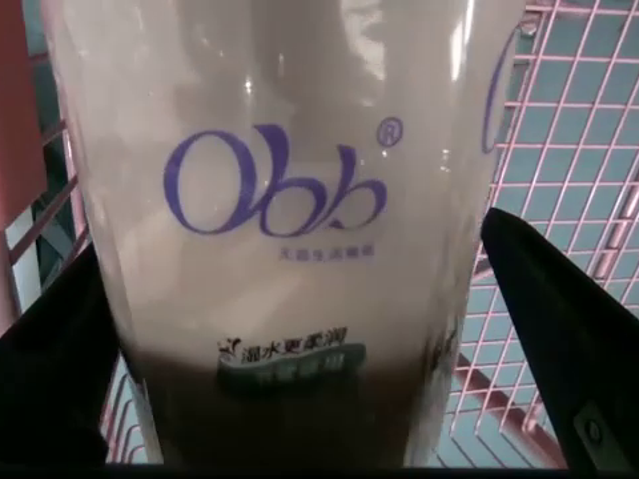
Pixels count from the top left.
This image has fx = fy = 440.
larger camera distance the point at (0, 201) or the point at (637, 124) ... point at (637, 124)
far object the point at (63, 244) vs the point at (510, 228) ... point at (63, 244)
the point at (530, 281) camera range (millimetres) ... 105
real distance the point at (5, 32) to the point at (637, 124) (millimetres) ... 346
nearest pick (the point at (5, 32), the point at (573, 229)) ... point at (5, 32)
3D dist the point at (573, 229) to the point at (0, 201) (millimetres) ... 347
